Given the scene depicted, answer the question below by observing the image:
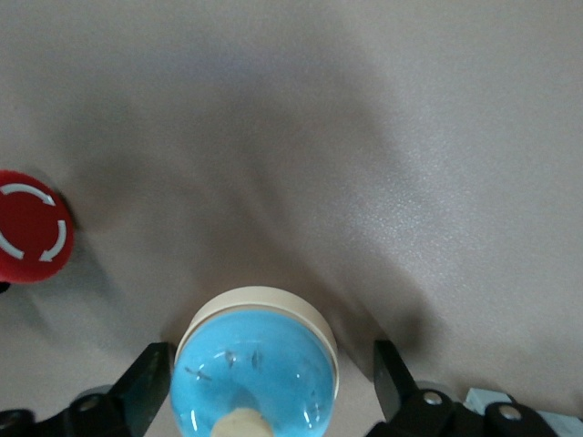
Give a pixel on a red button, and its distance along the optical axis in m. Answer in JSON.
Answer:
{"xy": [32, 228], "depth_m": 0.116}

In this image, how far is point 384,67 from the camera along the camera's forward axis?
118 mm

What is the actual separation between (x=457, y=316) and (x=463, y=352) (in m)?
0.017

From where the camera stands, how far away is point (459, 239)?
131 millimetres

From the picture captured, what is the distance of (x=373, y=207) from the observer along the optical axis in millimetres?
129

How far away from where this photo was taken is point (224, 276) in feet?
0.450

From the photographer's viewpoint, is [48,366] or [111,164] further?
[48,366]

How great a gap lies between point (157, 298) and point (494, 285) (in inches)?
5.18

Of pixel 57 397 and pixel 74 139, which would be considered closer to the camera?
pixel 74 139

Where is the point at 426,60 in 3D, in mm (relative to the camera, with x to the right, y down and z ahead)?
(44, -53, 117)

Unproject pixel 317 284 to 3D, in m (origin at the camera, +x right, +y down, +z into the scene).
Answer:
(0.009, 0.025, 0.137)

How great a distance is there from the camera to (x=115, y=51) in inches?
4.70

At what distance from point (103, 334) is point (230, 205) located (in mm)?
78

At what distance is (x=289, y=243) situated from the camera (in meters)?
0.133

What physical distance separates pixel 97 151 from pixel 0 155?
3.7 cm

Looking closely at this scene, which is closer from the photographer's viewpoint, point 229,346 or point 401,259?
point 229,346

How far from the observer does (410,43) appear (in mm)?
116

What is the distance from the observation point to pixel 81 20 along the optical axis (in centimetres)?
11.7
